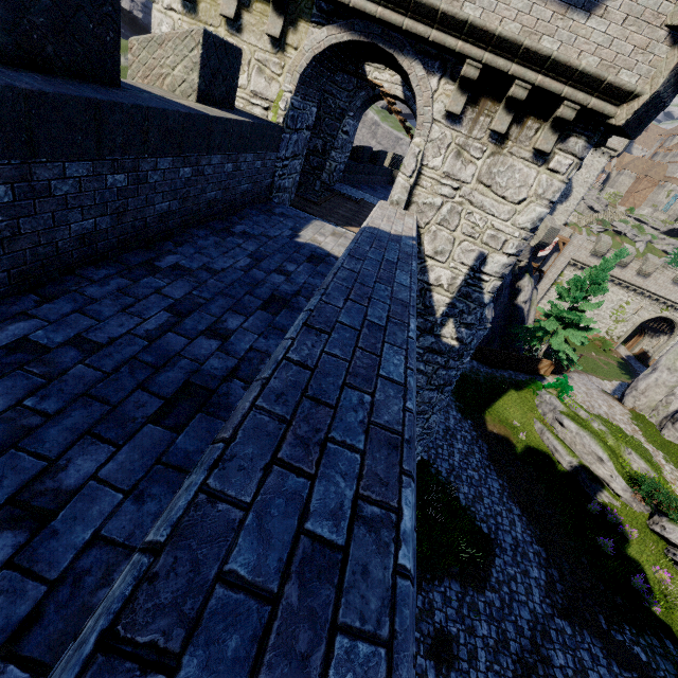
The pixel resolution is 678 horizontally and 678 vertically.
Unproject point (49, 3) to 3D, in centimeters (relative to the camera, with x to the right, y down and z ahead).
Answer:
(-265, -306, 310)

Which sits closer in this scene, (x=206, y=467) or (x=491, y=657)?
(x=206, y=467)

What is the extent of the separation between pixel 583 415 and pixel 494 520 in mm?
10398

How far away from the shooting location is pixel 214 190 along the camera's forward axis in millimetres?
5930

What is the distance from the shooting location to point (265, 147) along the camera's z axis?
7.22 metres

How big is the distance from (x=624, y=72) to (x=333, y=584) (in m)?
8.87

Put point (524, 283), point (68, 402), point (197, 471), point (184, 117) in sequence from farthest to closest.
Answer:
point (524, 283) → point (184, 117) → point (68, 402) → point (197, 471)

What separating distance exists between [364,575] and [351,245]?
3839 millimetres

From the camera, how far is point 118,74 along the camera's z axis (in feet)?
13.2

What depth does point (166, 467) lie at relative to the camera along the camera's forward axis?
7.77ft

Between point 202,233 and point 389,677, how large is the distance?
19.4ft

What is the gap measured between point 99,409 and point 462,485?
56.9 feet

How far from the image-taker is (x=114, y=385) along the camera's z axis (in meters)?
2.75

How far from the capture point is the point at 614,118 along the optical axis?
6332 mm

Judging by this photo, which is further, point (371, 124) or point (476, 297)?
point (371, 124)

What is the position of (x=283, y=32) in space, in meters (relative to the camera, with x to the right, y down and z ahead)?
(-1.15, -6.33, 6.99)

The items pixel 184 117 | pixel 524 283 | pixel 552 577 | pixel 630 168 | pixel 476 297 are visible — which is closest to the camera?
pixel 184 117

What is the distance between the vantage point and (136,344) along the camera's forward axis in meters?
3.18

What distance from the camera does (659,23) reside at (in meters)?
5.59

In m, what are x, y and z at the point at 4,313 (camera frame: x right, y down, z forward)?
(-2.92, -0.23, 2.96)

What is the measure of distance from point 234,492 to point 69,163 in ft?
11.9

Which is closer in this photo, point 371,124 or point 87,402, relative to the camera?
point 87,402

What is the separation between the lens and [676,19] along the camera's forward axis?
17.9 ft
